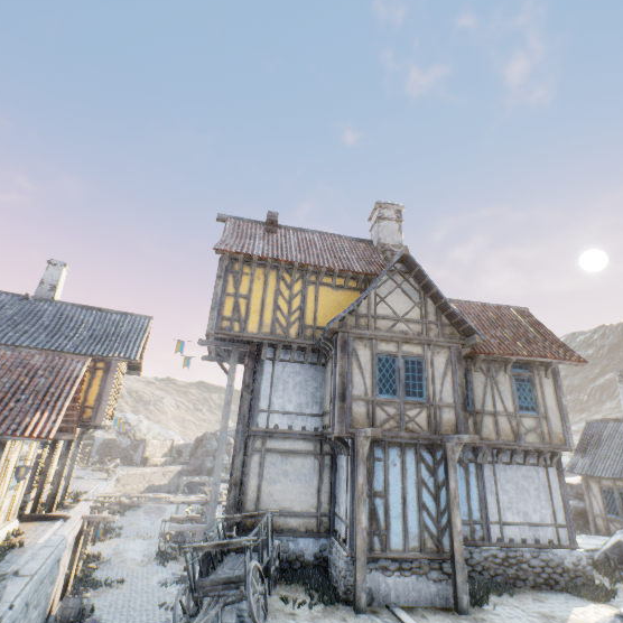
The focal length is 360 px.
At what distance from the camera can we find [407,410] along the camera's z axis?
10.9 metres

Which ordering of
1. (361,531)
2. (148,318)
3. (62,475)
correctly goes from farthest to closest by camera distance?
1. (148,318)
2. (62,475)
3. (361,531)

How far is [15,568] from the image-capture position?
33.6 feet

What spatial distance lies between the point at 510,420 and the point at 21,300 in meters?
23.2

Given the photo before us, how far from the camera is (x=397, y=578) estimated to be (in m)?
9.57

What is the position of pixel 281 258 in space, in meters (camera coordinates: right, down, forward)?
(-1.10, -2.02, 13.42)

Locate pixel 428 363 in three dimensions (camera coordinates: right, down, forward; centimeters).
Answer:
(375, 164, 1149)

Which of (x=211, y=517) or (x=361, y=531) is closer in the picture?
(x=361, y=531)

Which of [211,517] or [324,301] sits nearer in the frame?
[211,517]

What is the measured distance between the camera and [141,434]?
2114 inches

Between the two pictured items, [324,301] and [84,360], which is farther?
[84,360]

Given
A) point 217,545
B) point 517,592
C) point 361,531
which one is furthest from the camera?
point 517,592

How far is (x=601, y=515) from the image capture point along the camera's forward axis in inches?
758

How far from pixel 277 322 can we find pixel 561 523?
11.7 metres

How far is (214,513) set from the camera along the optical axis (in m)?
11.3

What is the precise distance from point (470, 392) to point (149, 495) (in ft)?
64.0

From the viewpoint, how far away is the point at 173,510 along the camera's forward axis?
37.3 meters

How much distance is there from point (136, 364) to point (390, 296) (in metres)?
17.0

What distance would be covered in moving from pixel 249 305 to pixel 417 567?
914cm

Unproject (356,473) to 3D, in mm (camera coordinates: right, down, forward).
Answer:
(1239, 4354, 9868)

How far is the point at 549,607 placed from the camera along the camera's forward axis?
9.85 metres

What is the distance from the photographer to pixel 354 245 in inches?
653

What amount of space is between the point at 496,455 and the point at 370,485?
5.28 metres
